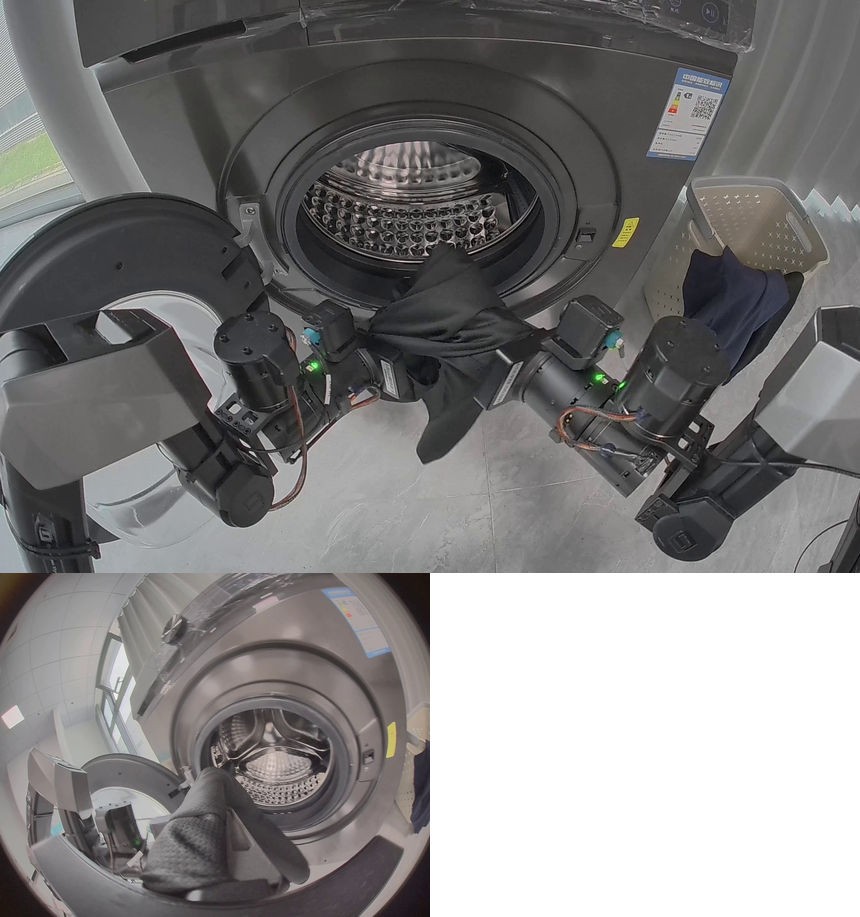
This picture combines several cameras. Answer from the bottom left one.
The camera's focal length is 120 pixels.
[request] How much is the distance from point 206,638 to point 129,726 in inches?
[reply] about 101.1 in
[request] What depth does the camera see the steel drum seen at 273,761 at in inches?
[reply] about 18.7 in
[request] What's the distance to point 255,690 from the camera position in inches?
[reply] about 6.0 in
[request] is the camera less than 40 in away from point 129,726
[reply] nope
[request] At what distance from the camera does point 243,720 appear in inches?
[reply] about 18.7 in
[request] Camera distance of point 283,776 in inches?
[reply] about 17.9 in
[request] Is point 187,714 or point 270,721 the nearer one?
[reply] point 187,714
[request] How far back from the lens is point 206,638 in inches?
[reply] about 5.4 in
